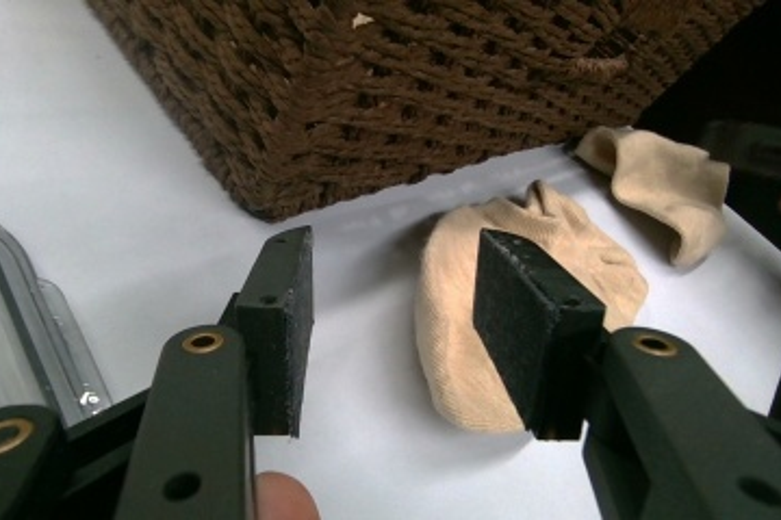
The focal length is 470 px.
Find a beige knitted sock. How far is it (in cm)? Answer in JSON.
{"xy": [669, 183], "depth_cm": 28.9}
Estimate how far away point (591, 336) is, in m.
0.074
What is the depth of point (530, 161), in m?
0.281
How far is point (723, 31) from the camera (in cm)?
32.4
